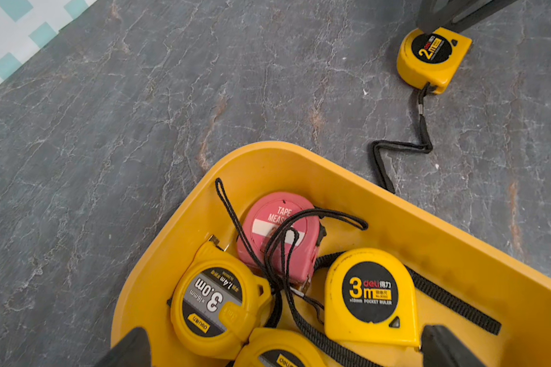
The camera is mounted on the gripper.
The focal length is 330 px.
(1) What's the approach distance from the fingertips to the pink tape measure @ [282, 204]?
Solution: 14.3 cm
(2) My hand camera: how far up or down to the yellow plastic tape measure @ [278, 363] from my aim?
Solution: Down 9.2 cm
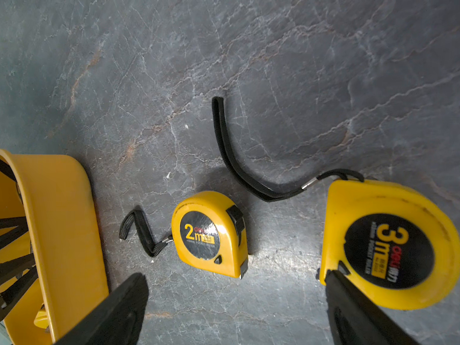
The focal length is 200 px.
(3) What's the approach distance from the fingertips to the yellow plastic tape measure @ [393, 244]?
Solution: 1.0 cm
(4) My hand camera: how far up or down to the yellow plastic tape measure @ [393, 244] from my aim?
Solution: Up 1.7 cm
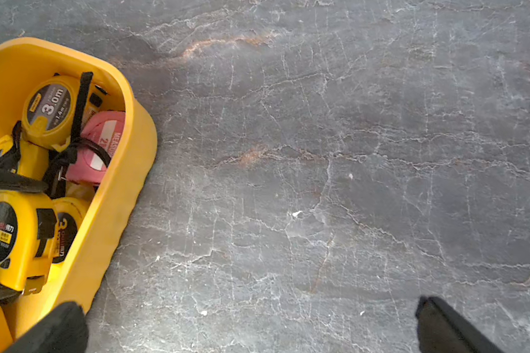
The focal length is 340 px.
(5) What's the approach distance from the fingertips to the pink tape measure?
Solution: 19.1 cm
